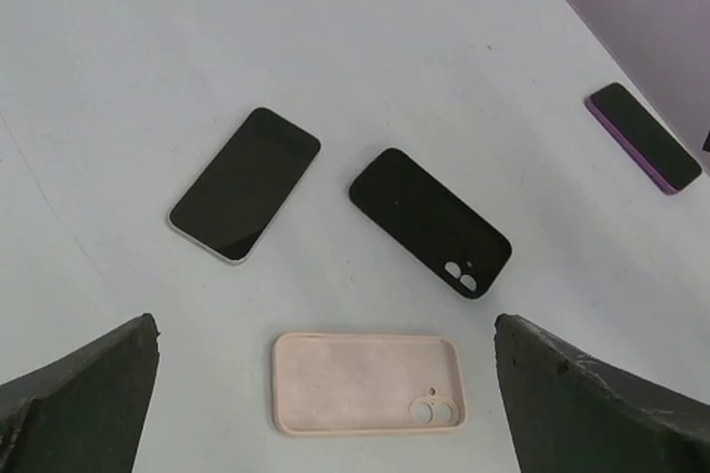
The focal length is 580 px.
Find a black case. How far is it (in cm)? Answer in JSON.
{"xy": [433, 223], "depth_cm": 52.3}
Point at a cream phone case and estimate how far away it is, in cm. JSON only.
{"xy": [341, 383], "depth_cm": 43.8}
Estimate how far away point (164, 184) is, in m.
0.47
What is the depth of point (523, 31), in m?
0.69
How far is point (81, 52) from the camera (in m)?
0.50
